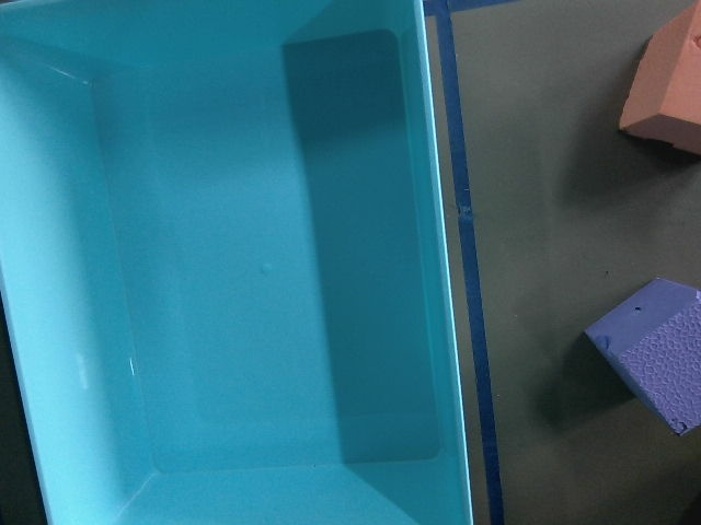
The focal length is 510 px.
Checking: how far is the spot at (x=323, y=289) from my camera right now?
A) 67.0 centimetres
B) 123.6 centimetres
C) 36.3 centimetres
C
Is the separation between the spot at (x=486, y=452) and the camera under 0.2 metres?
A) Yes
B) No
B
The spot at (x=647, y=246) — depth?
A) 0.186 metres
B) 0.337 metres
B
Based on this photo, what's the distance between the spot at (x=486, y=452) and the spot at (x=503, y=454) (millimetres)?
12 millimetres
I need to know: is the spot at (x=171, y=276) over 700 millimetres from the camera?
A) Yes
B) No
B
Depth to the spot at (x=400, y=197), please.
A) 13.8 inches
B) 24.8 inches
A
